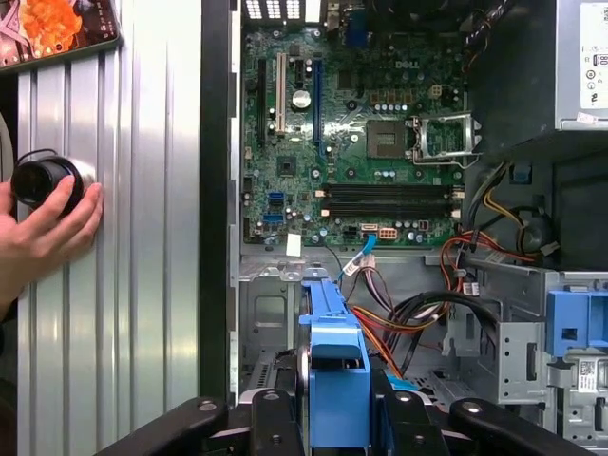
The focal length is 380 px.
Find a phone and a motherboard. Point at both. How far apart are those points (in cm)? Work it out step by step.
Phone: at (43, 32), depth ≈ 42.7 cm
Motherboard: at (332, 175), depth ≈ 42.2 cm
Difference across the image ≈ 37.1 cm
Depth difference = 42.7 − 42.2 = 0.5 cm
Distance = √(difference across the image² + depth difference²) = √(37.1² + 0.5²) = 37.1 cm
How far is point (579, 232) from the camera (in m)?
0.39
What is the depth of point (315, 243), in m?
0.42
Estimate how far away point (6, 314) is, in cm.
44.5
